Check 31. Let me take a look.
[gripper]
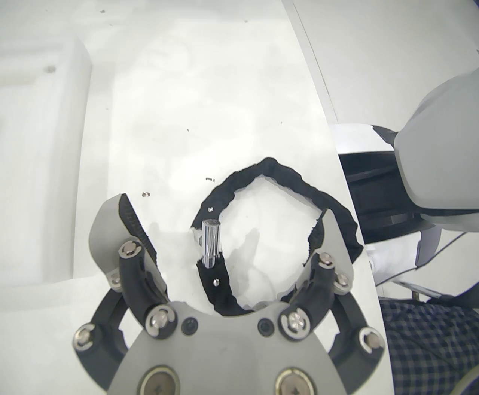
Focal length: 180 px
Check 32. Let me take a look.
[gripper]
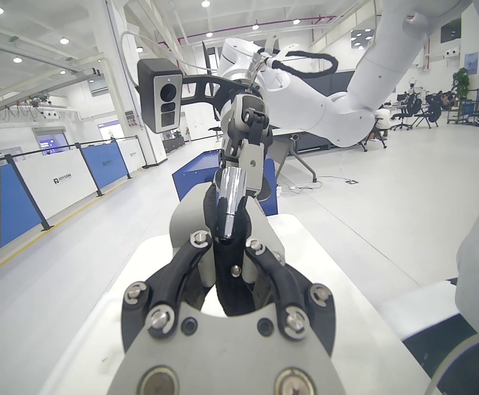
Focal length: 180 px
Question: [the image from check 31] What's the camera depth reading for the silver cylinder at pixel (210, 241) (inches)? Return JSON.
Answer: {"answer_in": 6.8}

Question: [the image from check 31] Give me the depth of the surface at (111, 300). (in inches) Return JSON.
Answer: {"answer_in": 3.1}

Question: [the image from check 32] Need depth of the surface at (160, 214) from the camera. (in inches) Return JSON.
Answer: {"answer_in": 95.4}

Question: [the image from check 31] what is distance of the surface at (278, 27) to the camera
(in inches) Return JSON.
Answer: {"answer_in": 13.2}

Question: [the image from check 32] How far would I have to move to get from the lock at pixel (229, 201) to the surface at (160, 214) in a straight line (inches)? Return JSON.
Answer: {"answer_in": 98.3}

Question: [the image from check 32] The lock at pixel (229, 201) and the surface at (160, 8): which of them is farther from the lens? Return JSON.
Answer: {"answer": "surface at (160, 8)"}

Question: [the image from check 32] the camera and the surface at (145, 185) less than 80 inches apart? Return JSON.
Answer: {"answer": false}

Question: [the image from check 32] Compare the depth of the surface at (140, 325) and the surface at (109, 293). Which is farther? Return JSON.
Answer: {"answer": "surface at (109, 293)"}

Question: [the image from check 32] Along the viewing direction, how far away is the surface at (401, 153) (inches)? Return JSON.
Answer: {"answer_in": 122.1}

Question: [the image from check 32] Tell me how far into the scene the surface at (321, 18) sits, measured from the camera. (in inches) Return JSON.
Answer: {"answer_in": 206.0}

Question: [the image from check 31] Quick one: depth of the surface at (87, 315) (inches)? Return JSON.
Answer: {"answer_in": 6.8}

